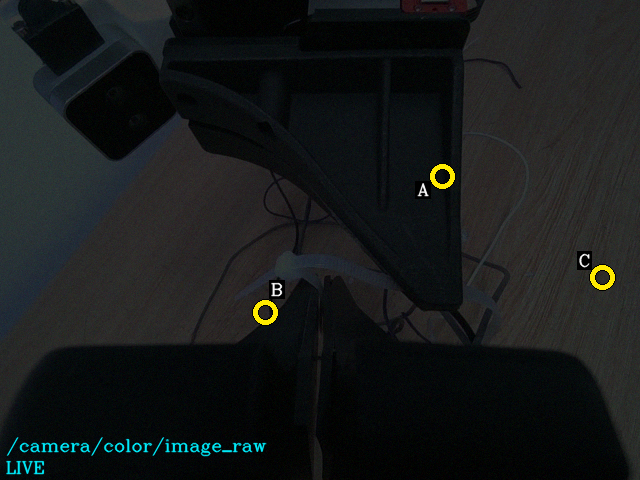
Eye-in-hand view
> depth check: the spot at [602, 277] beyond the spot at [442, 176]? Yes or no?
yes
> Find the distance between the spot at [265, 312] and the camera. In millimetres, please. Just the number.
327
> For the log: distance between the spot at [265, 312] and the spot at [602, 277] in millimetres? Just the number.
235
